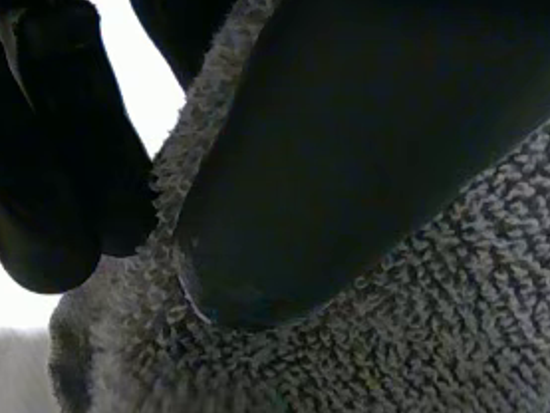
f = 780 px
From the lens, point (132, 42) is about 54 cm away.
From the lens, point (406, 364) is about 13 cm away.
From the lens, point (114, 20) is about 59 cm away.
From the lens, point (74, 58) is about 14 cm away.
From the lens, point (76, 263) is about 12 cm away.
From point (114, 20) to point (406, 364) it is 51 cm.
